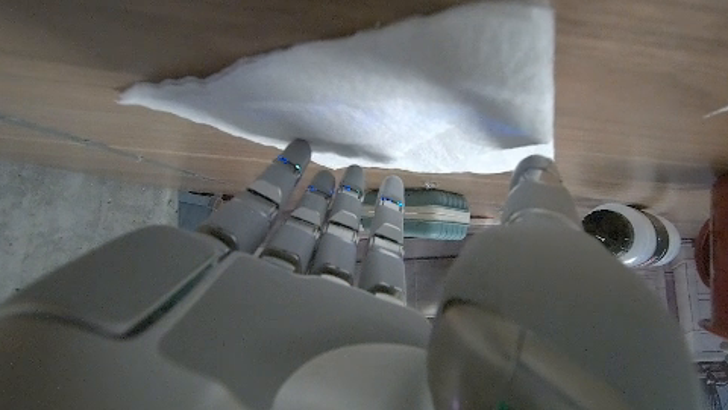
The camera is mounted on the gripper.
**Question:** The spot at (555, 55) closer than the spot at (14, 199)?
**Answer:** Yes

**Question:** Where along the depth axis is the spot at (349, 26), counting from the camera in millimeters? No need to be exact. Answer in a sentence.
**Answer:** The range from the camera to the spot at (349, 26) is 77 mm.

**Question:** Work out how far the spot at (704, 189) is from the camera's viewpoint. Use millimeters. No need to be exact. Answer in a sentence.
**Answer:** Along the camera's viewing axis, the spot at (704, 189) is 210 mm out.

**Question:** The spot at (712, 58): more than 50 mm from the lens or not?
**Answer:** Yes

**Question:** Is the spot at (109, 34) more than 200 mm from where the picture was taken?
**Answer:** No

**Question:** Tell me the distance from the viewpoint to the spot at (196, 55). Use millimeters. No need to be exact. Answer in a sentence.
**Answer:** Relative to the camera, the spot at (196, 55) sits at a depth of 101 mm.

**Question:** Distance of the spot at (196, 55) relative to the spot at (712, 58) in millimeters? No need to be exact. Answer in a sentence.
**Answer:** The segment joining the spot at (712, 58) and the spot at (196, 55) has a length of 131 mm.

